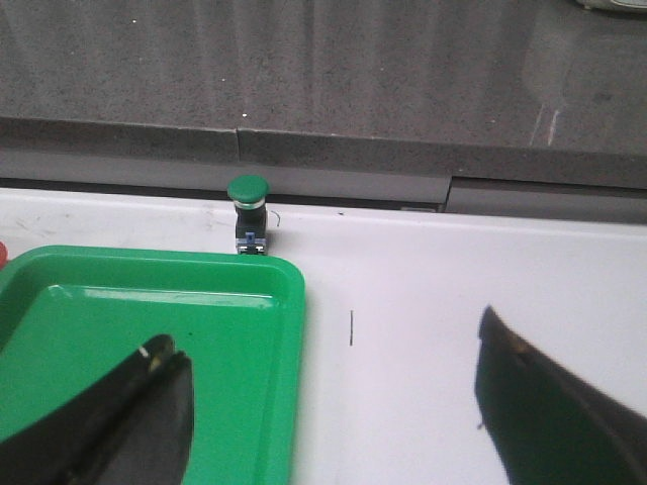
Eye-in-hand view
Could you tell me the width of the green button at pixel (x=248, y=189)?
approximately 37 mm

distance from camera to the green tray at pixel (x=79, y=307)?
approximately 437 mm

